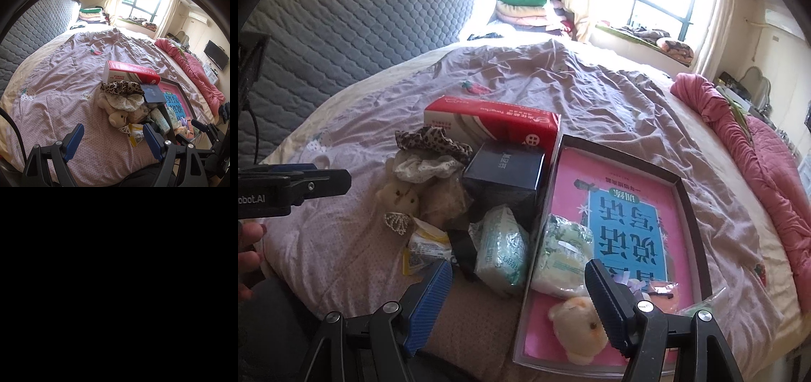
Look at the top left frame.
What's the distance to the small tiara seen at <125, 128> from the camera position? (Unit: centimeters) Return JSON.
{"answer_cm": 18.2}
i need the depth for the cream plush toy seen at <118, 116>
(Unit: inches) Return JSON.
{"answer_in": 7.2}
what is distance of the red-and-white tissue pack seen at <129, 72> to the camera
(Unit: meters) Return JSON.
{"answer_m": 0.229}
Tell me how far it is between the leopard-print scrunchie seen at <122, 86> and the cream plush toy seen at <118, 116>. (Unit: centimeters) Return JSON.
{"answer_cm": 6.5}
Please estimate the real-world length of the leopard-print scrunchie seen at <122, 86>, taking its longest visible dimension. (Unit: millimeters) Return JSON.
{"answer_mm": 93}
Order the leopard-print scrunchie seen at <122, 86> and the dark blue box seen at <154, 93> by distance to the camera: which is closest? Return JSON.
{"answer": "leopard-print scrunchie"}
